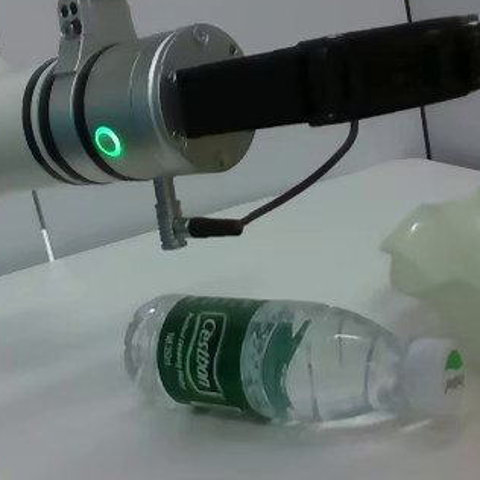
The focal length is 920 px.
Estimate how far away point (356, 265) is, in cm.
67.9
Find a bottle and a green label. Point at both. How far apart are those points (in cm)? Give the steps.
Bottle: at (269, 360), depth: about 44.4 cm
Green label: at (204, 330), depth: about 47.0 cm
Offset across the image: about 3.3 cm
Depth offset = 47.0 - 44.4 = 2.6 cm
Straight-line distance = sqrt(offset across the image^2 + depth offset^2) = sqrt(3.3^2 + 2.6^2) = 4.2 cm
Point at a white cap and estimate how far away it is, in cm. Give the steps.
Position in the image: (435, 375)
Edge pixels: (432, 339), (432, 416)
Span in pixels = 416 - 339 = 77 px
Physical span: about 3.5 cm
Distance = focal length * physical span / span in pixels = 920 * 3.5 / 77 = 41.8 cm
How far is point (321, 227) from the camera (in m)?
0.785
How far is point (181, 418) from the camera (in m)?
0.502
